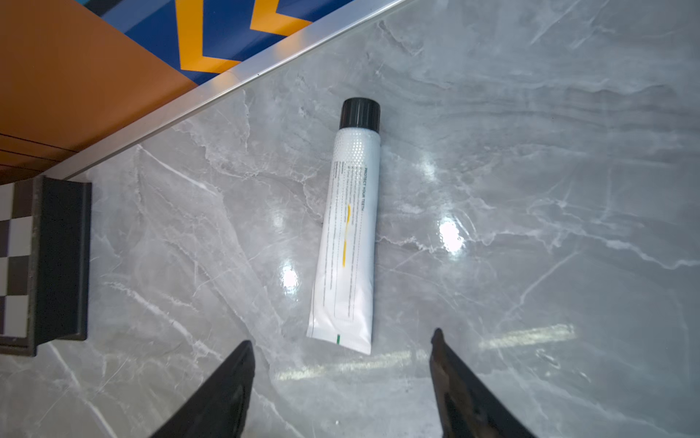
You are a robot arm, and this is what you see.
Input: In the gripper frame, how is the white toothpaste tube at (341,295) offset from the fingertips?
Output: 0.2 centimetres to the left / 4.0 centimetres down / 7.0 centimetres forward.
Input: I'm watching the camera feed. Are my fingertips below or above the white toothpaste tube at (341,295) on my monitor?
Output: Below.
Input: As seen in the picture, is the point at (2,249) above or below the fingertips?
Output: Above.
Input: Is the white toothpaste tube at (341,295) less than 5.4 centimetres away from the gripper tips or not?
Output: No.
